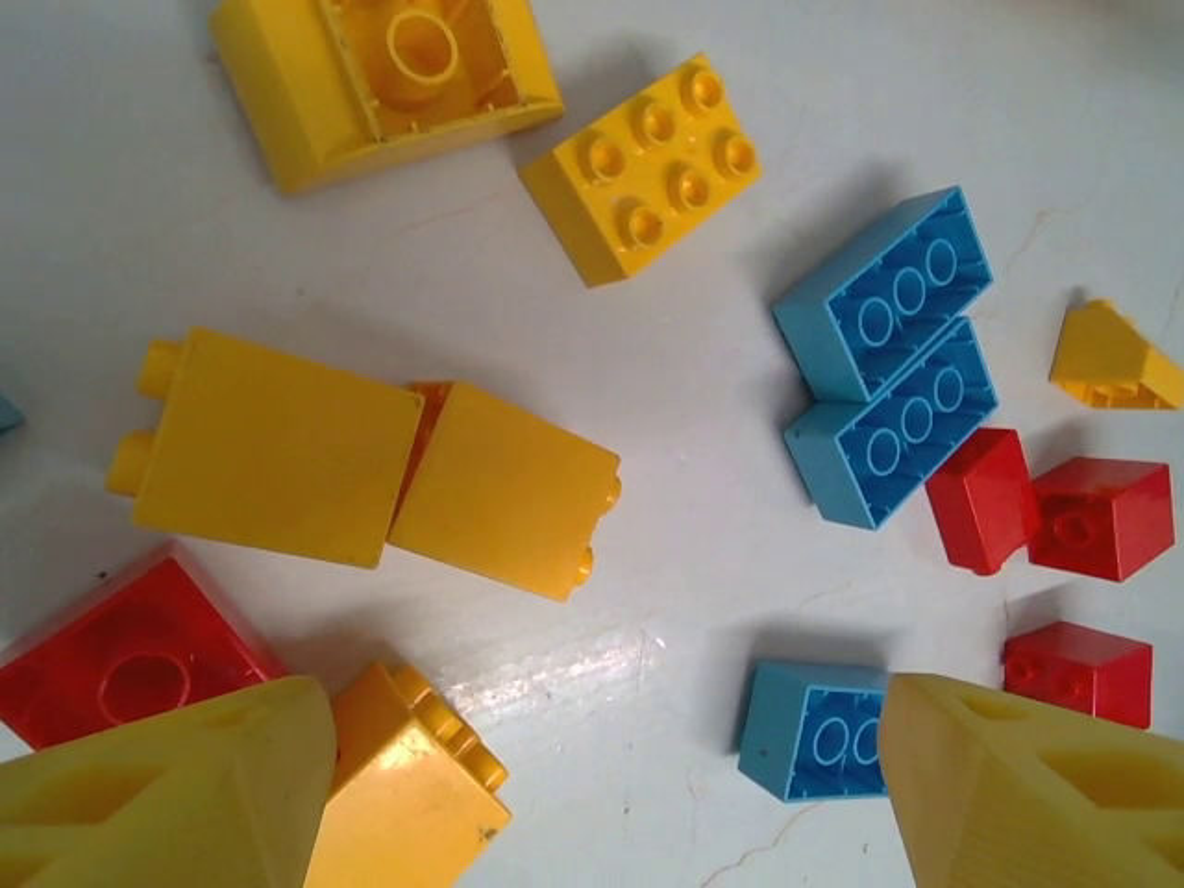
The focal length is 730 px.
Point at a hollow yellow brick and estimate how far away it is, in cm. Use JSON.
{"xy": [507, 494], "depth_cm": 13.6}
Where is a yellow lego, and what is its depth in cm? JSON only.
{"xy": [278, 452], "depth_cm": 11.7}
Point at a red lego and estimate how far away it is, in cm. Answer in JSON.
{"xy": [1066, 665], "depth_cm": 25.0}
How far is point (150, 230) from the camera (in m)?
0.133
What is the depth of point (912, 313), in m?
0.209
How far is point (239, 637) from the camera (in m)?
0.125
